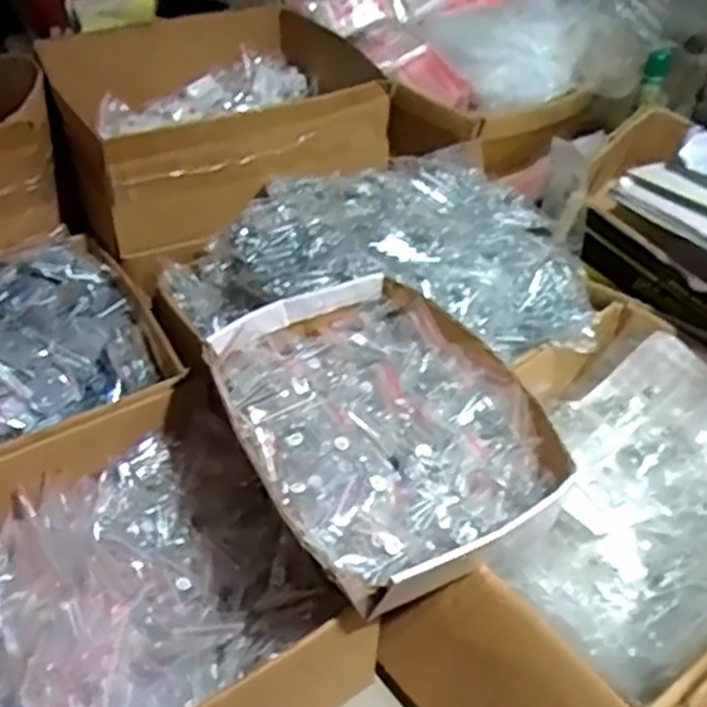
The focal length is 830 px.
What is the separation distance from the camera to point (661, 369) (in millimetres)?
729

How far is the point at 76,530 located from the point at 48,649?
9.6 cm

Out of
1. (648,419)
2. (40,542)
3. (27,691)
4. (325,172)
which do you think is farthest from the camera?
(325,172)

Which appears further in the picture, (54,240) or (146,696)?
(54,240)

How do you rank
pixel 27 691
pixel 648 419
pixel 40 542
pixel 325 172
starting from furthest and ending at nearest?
pixel 325 172
pixel 648 419
pixel 40 542
pixel 27 691

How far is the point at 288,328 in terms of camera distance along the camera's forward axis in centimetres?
63.5

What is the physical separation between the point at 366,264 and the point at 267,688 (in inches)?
12.78

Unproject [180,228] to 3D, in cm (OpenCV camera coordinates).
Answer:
(-16.7, -12.1, 79.3)

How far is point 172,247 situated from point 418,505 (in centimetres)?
39.9

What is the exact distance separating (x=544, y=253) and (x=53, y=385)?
438mm

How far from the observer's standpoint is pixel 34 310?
72.7cm

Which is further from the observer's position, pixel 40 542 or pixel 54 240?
pixel 54 240

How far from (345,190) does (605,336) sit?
0.28 meters

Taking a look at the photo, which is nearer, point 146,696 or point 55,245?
point 146,696

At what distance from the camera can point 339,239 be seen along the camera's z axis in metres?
0.68

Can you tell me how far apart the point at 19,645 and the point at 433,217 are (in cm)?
47.1

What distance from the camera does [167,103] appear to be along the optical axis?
92.3 centimetres

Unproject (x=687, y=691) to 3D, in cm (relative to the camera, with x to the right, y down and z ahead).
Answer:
(19.7, 19.9, 49.9)

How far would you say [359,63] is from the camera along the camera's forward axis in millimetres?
868

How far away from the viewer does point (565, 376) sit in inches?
30.41

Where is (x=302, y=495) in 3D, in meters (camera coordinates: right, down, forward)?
(-0.033, 0.090, 0.529)

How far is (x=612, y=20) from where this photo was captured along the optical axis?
3.109 feet

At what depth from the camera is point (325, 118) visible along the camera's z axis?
2.623 ft
